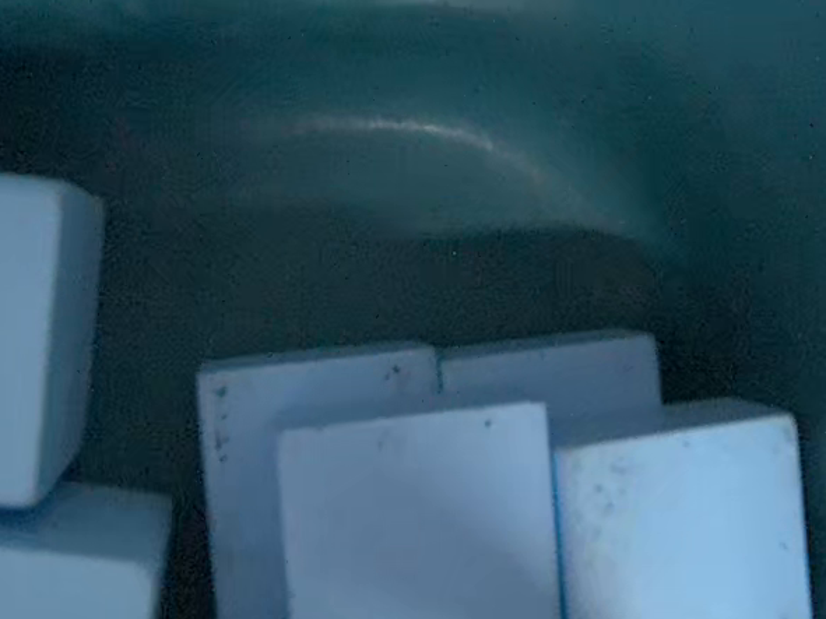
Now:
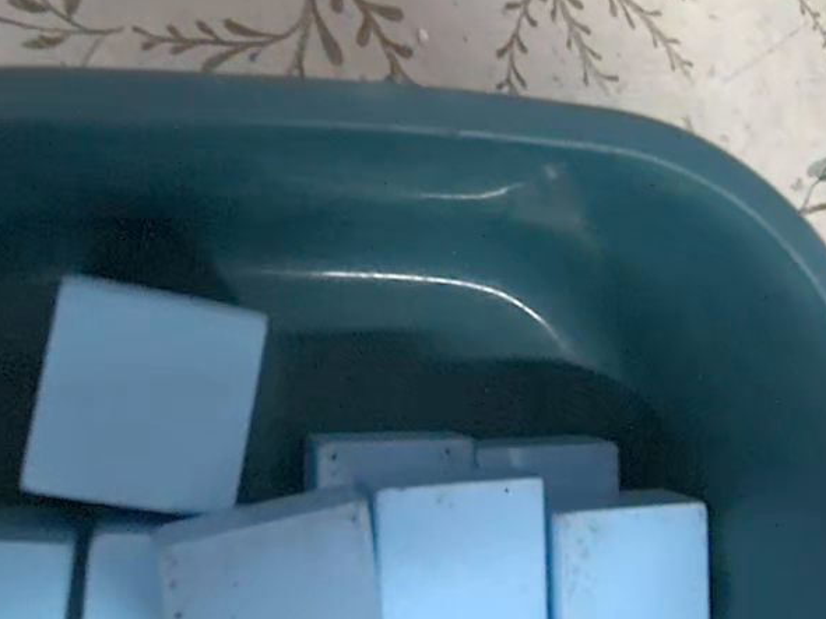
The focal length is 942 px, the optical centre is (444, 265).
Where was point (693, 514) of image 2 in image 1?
[776, 434]
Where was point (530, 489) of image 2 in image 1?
[525, 417]
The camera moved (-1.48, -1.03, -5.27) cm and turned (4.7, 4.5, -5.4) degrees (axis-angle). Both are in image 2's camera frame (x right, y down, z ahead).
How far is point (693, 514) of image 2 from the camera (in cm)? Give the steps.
Same point in image 1: (776, 434)
Lens distortion: small, but non-square pixels can throw off triangulation
Depth ≈ 15.8 cm
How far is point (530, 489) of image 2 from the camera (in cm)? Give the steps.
Same point in image 1: (525, 417)
Lens distortion: small, but non-square pixels can throw off triangulation
Depth ≈ 15.0 cm
